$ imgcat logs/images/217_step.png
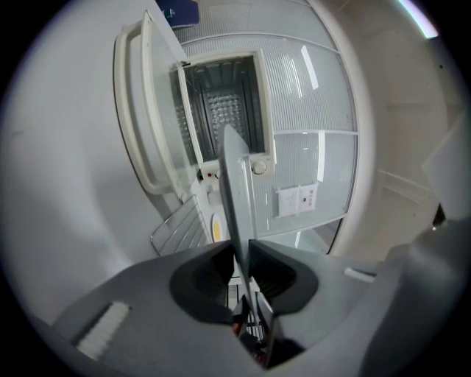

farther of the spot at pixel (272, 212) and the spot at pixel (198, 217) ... The spot at pixel (272, 212)
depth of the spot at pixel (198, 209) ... 33.4 cm
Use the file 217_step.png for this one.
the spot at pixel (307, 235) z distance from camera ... 181.0 cm
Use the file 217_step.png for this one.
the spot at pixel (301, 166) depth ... 94.5 cm
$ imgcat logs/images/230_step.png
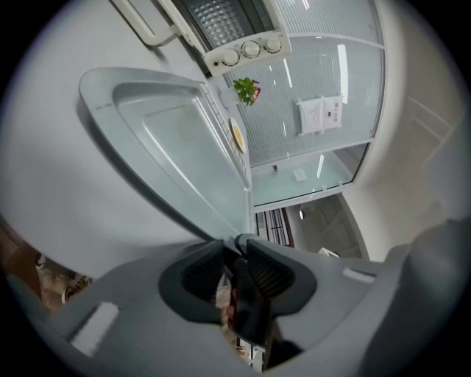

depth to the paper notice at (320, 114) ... 73.5 cm
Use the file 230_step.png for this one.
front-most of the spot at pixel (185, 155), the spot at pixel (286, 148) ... The spot at pixel (185, 155)
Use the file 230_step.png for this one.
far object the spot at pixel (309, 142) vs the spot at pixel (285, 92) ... The spot at pixel (309, 142)
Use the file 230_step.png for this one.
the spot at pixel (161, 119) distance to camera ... 9.4 cm
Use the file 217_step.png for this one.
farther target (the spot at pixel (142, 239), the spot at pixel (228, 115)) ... The spot at pixel (228, 115)
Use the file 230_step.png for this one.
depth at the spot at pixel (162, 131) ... 9.5 cm
